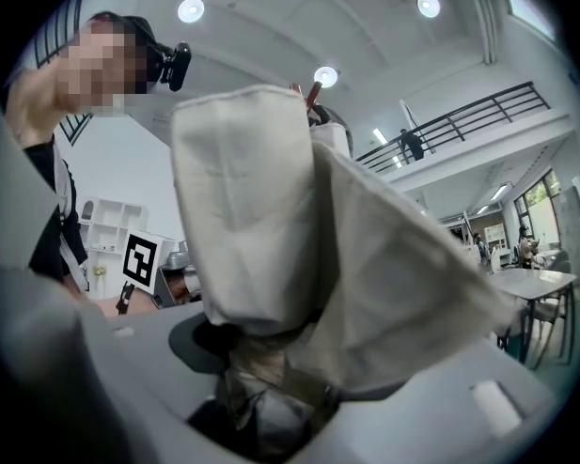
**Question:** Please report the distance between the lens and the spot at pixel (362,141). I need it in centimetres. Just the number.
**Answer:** 391.9

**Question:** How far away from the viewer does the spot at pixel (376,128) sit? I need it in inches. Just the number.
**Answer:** 132.9

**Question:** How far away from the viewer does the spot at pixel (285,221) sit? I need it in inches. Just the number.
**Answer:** 3.5

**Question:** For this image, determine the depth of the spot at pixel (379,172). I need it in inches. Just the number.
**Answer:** 118.0

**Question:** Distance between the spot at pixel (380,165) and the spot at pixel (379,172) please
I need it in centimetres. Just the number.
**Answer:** 17.1

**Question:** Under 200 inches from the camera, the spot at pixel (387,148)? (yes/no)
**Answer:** Yes

